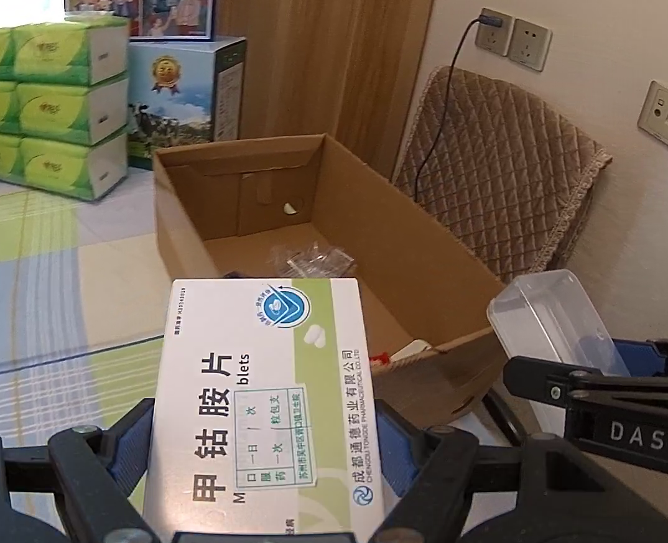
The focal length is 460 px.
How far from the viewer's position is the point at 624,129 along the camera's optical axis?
646 mm

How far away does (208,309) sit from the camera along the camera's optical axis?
15.6 cm

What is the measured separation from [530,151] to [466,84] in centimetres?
20.0

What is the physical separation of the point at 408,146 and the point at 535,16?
0.402 m

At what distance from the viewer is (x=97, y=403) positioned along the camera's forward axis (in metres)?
0.347

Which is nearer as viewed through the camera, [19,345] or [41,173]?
[19,345]

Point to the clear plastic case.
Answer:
[554,316]

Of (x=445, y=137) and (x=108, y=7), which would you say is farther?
(x=445, y=137)

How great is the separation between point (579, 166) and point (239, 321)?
705 millimetres

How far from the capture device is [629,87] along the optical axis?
24.18 inches

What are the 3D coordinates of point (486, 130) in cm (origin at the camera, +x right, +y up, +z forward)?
(29.6, 26.6, 82.6)

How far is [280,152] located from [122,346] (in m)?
0.281

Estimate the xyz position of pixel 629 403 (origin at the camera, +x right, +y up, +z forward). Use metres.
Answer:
(0.102, -0.042, 0.129)

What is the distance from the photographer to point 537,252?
761 mm

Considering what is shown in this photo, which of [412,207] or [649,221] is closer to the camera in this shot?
[412,207]

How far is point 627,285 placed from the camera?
703 millimetres

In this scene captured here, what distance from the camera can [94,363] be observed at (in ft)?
1.243

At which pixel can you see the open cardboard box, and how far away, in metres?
[405, 267], 0.474 metres

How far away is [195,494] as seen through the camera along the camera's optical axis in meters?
0.115
